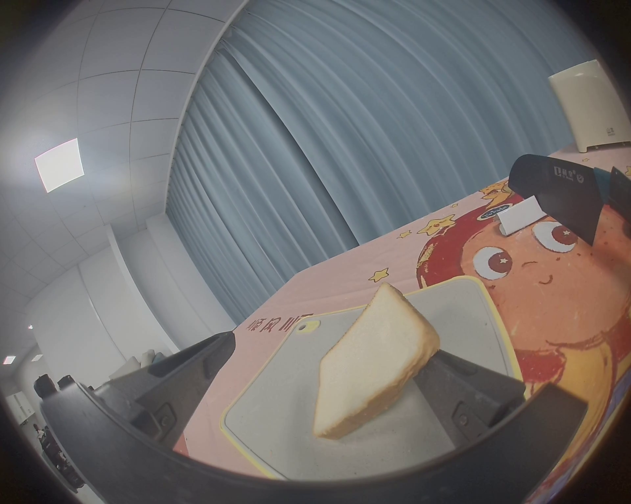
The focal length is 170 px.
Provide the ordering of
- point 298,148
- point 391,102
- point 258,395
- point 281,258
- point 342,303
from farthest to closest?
point 281,258
point 298,148
point 391,102
point 342,303
point 258,395

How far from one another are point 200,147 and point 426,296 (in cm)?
218.7

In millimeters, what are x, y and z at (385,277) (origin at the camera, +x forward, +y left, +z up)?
(246, -106, -39)

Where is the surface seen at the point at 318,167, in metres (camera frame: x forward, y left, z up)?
(0.920, -0.018, 0.485)

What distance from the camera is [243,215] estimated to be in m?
1.503

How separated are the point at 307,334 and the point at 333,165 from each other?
36.50 inches

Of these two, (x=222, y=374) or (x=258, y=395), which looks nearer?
(x=258, y=395)

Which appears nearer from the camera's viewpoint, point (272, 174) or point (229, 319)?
point (272, 174)

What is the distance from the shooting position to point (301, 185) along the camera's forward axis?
3.413 feet

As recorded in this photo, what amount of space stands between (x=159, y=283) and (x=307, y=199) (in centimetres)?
333.3

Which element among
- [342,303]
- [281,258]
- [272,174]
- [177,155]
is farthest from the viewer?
[177,155]

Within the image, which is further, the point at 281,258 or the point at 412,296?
the point at 281,258

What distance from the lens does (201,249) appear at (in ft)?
7.735

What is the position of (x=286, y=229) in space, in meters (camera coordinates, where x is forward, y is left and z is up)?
(1.290, 0.227, 0.175)

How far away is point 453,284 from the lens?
13.7cm

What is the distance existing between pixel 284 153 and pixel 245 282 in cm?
157.3

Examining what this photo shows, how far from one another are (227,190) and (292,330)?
5.311ft

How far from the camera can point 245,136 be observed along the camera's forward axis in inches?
43.09

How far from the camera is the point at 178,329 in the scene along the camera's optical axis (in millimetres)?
2466

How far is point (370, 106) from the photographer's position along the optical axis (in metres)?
0.660

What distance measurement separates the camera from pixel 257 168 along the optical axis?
1.179 metres

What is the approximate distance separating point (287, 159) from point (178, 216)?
2591mm

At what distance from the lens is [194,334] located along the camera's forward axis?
8.576 feet
